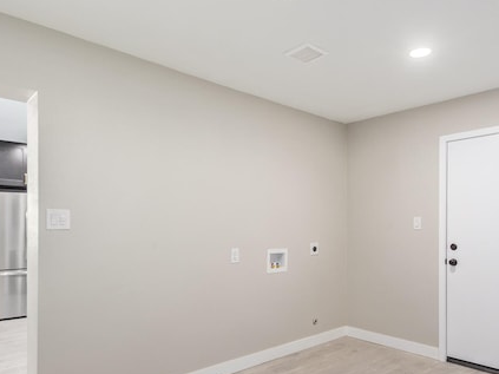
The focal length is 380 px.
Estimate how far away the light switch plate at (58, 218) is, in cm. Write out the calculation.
Opposite edges: (45, 219), (70, 219)
Actual size ≈ 15.7 cm
Size in the image = 70 - 45 = 25 px
Depth = focal length × actual size / size in the image = 380 × 15.7 / 25 = 238.6 cm
